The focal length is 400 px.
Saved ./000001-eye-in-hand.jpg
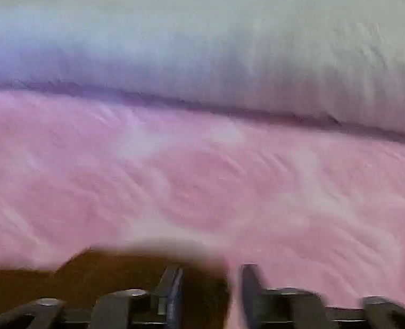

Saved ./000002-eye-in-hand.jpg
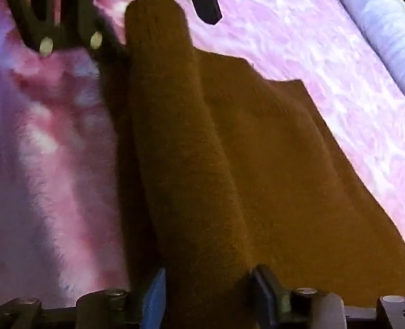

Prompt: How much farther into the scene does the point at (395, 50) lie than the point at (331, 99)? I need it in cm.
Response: 28.9 cm

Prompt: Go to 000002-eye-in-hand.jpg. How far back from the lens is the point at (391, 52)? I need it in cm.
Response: 78.5 cm

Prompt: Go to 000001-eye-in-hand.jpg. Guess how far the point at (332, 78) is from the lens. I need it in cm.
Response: 38.8 cm

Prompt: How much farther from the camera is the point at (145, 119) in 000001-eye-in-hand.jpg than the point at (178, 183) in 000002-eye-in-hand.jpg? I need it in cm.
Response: 30.4 cm

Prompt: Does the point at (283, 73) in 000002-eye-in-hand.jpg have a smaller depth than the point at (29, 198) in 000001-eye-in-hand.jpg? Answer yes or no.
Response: No

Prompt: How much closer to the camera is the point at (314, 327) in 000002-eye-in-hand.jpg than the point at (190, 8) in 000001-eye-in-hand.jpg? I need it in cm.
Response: 44.1 cm

